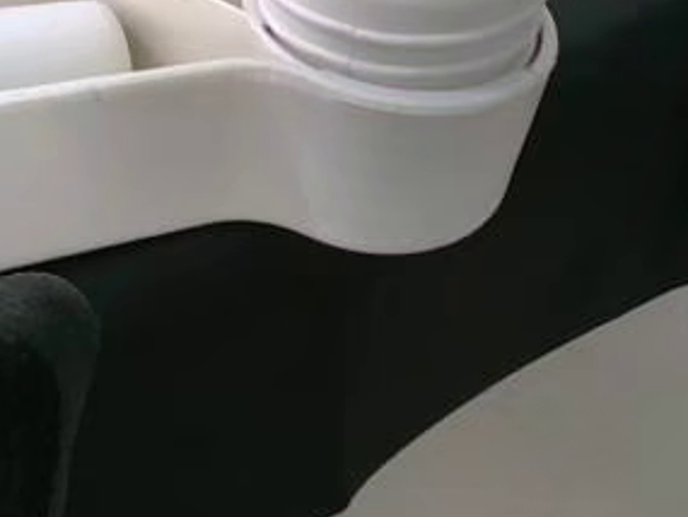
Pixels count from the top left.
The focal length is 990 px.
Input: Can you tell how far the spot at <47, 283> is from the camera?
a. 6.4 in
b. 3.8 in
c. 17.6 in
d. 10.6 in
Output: b
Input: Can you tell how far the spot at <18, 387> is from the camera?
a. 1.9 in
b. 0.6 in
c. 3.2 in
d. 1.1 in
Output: c
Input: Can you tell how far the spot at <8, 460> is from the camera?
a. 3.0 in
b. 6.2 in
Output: a
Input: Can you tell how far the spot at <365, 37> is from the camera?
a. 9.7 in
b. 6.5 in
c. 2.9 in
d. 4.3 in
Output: b
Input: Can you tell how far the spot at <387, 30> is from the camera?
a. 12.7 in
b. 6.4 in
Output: b
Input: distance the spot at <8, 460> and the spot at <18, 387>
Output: 0.3 in
